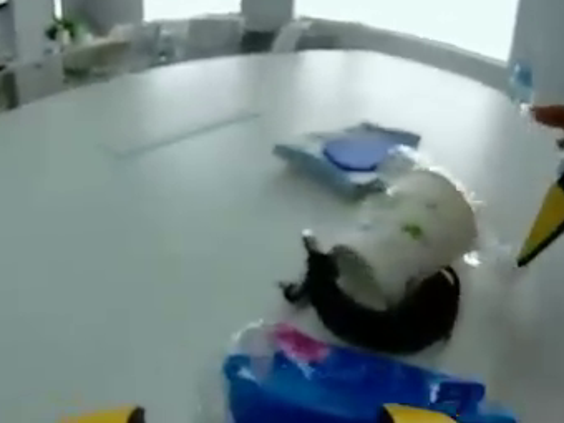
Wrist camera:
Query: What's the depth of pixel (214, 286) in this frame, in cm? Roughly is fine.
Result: about 23 cm
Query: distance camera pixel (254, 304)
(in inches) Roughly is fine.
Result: about 9 in
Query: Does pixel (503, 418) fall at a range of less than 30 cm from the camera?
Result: yes
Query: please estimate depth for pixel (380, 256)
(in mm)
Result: about 194 mm
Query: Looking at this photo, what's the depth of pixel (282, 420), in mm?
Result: about 126 mm
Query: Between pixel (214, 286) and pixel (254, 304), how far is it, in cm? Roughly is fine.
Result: about 3 cm
